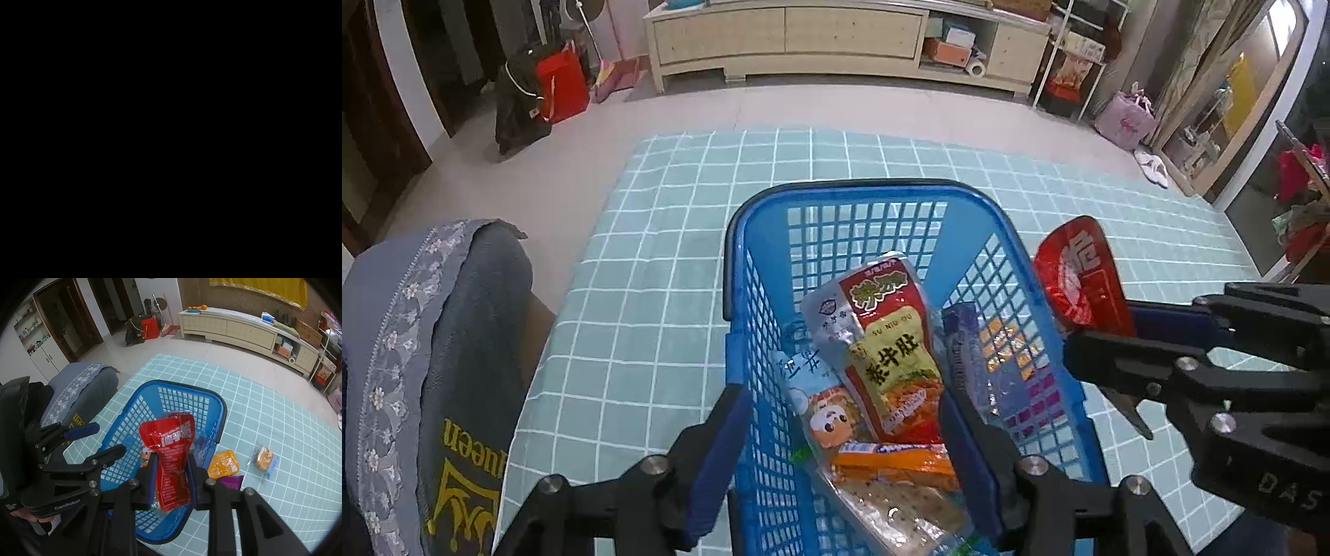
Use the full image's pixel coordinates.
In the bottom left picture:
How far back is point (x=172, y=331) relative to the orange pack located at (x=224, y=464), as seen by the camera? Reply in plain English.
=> Roughly 1317 mm.
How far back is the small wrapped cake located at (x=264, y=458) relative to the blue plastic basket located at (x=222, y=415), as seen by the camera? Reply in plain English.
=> Roughly 38 mm.
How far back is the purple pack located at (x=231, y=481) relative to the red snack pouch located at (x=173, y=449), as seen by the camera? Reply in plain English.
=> Roughly 122 mm.
